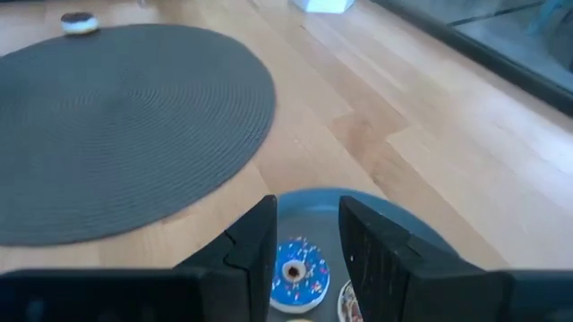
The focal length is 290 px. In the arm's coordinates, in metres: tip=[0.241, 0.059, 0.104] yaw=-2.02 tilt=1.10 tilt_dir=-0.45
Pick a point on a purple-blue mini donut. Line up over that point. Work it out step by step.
Purple-blue mini donut: at (295, 273)
Spot straight below the gripper: (302, 297)
Gap right in the picture ≈ -0.003 m
Gap up in the picture ≈ 0.016 m
Picture right, in the arm's axes = (cos(yaw), sin(yaw)) = (cos(-2.02), sin(-2.02)) = (-0.434, -0.901)
Picture up, in the arm's axes = (-sin(yaw), cos(yaw)) = (0.901, -0.434)
Move = gap right × picture right + gap up × picture up = -0.003 × (-0.434, -0.901) + 0.016 × (0.901, -0.434) = (0.016, -0.004) m
Target = tip + move = (0.241, 0.059) + (0.016, -0.004) = (0.257, 0.055) m
Distance to move = √(0.016² + (-0.004)²) = 0.016 m
Lined up to begin with (within 0.02 m)? 0.016 < 0.02, so yes
